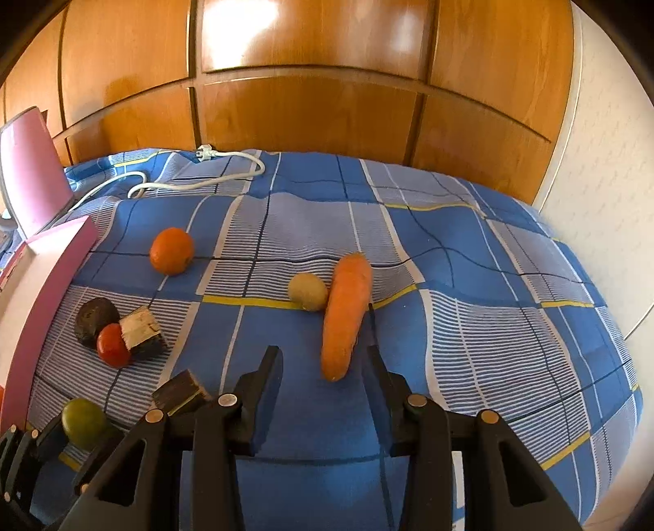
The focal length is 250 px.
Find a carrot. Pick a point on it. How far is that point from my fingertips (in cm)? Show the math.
Where the fingertips would meet: at (323, 354), depth ≈ 12.9 cm
Carrot: at (350, 290), depth ≈ 16.2 cm
Forward = object depth - fingertip depth = 16.2 - 12.9 = 3.3 cm
Right of the fingertips ≈ 1.8 cm
Down from the fingertips ≈ -3.3 cm
Total distance = √(forward² + right² + down²) = √(3.3² + 1.8² + (-3.3)²) = 5.0 cm
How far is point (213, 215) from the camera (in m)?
0.238
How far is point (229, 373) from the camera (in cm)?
13.5
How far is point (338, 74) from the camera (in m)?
0.294
